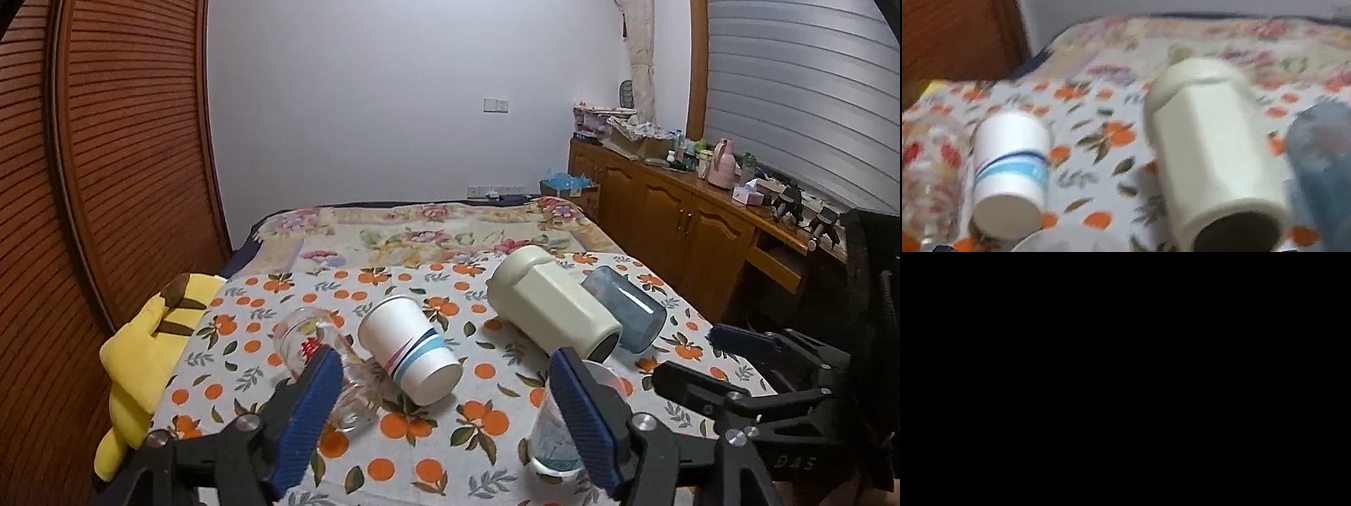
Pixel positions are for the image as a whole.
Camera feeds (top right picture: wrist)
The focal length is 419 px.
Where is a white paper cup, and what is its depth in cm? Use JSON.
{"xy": [1009, 186], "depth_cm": 27.6}
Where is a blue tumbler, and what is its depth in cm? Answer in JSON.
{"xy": [1344, 186], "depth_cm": 22.0}
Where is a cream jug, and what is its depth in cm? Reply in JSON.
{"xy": [1216, 171], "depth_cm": 22.6}
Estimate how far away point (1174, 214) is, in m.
0.237
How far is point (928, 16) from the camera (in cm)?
104.9
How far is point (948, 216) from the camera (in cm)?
30.2
